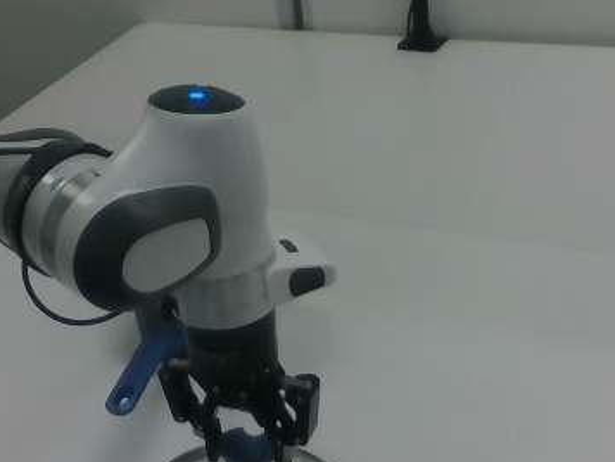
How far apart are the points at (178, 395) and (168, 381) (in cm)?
1.6
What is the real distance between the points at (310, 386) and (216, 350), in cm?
8.7
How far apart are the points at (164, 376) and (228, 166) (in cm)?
23.5
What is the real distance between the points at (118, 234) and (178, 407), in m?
0.27
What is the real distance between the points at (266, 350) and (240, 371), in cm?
2.7
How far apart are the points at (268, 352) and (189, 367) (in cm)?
8.1
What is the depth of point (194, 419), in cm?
92.1
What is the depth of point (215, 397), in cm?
87.7
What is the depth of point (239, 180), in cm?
74.8
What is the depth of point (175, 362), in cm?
90.1
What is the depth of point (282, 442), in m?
0.89
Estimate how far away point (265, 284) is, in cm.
80.0
